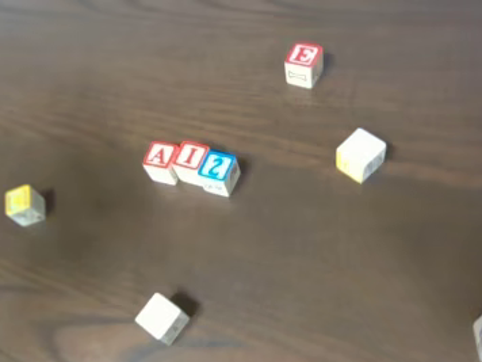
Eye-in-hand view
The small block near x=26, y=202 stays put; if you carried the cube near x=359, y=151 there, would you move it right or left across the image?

Left.

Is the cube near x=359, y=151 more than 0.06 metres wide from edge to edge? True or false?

False.

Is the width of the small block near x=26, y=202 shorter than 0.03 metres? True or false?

False.

